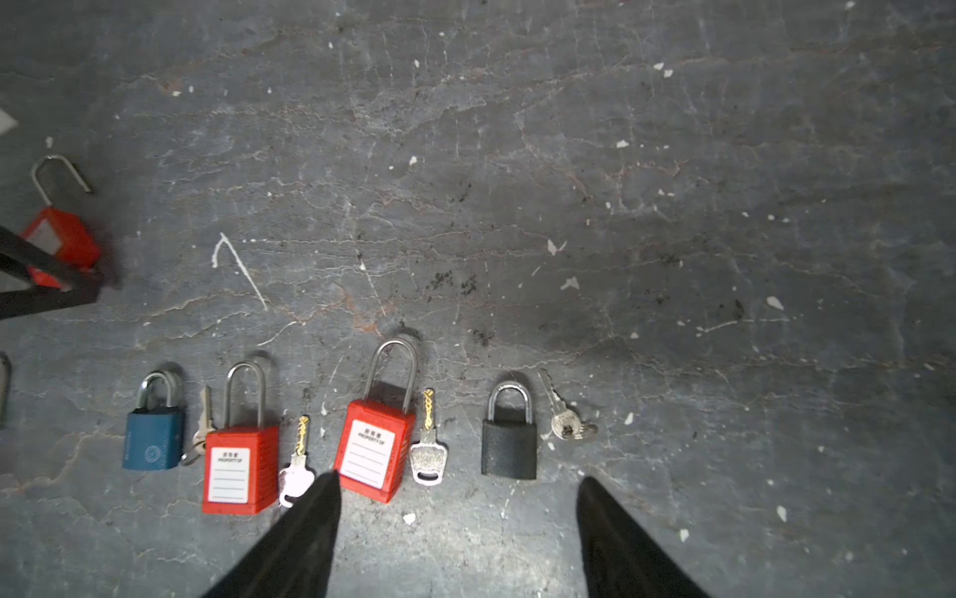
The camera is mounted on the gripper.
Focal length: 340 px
An instruction says 'move ___ from the loose key near (x=426, y=449) to reach the blue padlock near (x=153, y=437)' in the camera's view. Which word would make it wrong, left or right? Format: JSON
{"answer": "right"}

If the image's left-right axis were reversed, which side of the loose key near (x=426, y=449) would the blue padlock near (x=153, y=437) be on: right or left? Format: JSON
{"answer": "right"}

